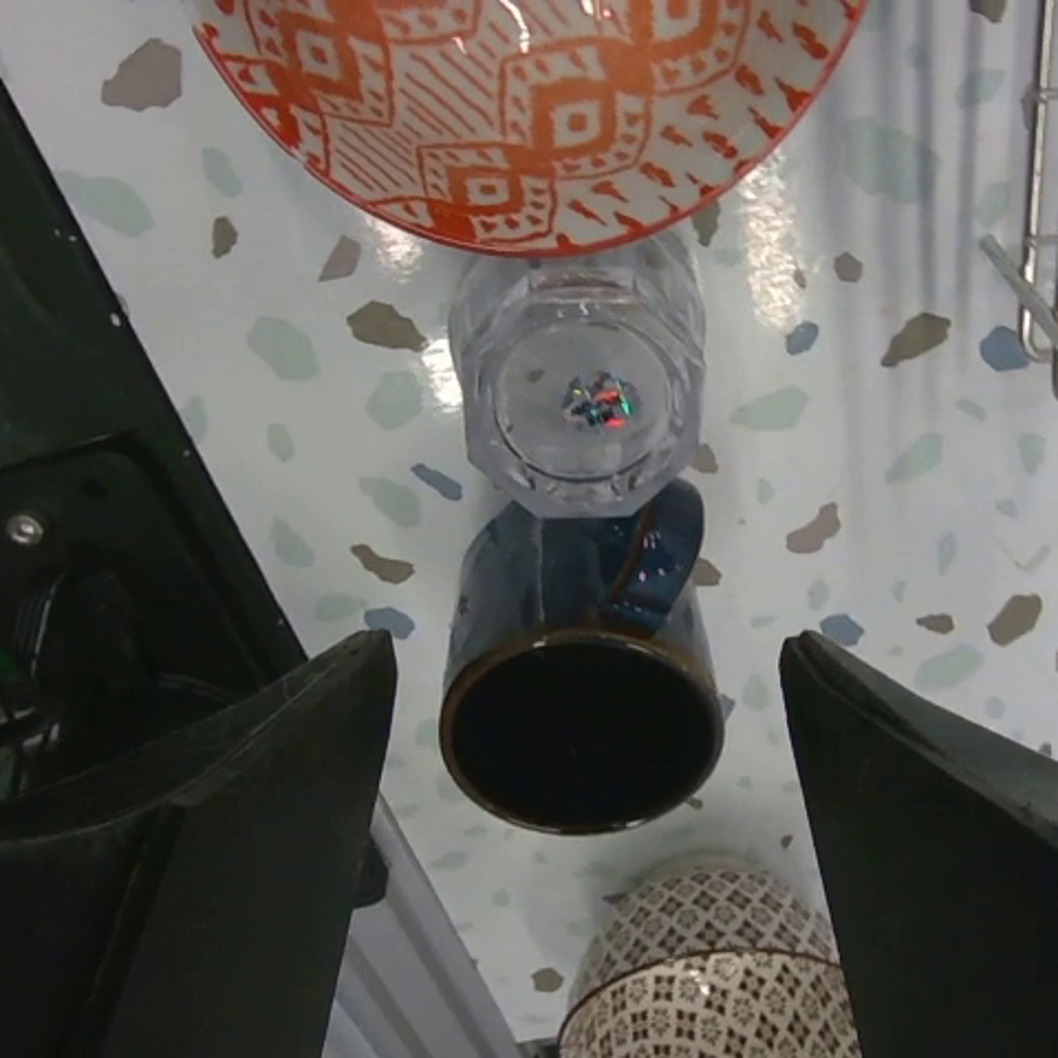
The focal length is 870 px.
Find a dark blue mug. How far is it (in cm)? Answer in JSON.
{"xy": [583, 710], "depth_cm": 21.2}
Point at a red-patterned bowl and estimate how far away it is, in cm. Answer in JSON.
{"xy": [499, 126], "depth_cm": 17.9}
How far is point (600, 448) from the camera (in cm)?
16.7
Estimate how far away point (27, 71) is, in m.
0.19
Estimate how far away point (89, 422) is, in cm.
23.1
